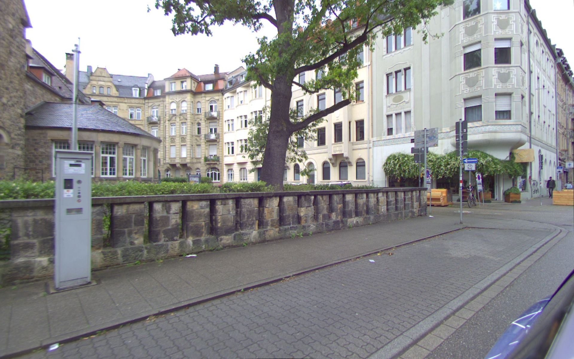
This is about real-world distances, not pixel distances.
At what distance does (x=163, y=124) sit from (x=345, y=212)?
5075cm

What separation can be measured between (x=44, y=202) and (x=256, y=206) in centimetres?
364

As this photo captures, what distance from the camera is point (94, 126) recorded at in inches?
849

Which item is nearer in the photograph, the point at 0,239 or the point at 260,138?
the point at 0,239

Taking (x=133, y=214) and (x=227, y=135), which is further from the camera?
(x=227, y=135)

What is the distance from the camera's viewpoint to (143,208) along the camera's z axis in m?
5.02

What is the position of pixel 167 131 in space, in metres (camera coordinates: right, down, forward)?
(-19.89, -7.35, 50.91)

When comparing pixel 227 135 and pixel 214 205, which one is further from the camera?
pixel 227 135

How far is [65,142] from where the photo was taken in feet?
78.7

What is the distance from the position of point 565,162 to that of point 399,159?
28054 mm

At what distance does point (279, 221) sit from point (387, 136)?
72.1 ft

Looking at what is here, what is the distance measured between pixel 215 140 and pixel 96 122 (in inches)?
1087

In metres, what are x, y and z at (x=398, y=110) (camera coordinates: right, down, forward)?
(10.22, -5.59, 26.43)

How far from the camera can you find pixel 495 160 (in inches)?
786

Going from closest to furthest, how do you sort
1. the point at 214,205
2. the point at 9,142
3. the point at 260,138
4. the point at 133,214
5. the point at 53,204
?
the point at 53,204
the point at 133,214
the point at 214,205
the point at 260,138
the point at 9,142

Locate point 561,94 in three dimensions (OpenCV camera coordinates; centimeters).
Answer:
(3354, -950, 3578)

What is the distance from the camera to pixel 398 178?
30258 millimetres

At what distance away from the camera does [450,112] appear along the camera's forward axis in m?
22.5

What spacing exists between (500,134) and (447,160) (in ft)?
11.5

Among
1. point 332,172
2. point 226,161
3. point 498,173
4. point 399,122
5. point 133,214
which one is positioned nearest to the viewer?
point 133,214

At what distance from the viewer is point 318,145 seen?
3296 centimetres

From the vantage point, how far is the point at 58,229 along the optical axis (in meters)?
3.82

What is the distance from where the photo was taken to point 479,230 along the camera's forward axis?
8733 mm
